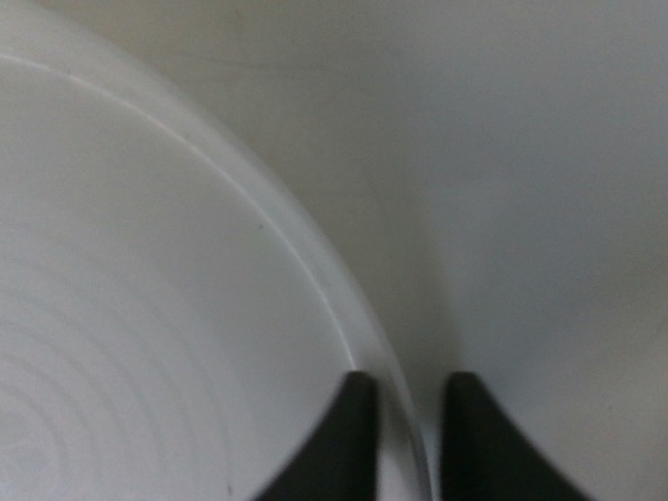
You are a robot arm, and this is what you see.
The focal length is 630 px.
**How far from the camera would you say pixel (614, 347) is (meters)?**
About 0.119 metres

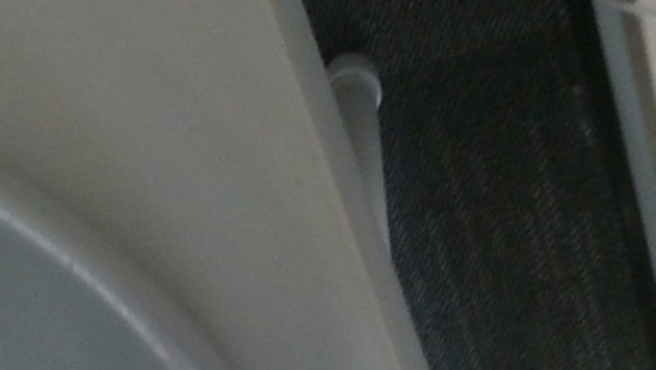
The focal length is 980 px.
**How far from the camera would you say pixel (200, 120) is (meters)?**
About 0.135 metres

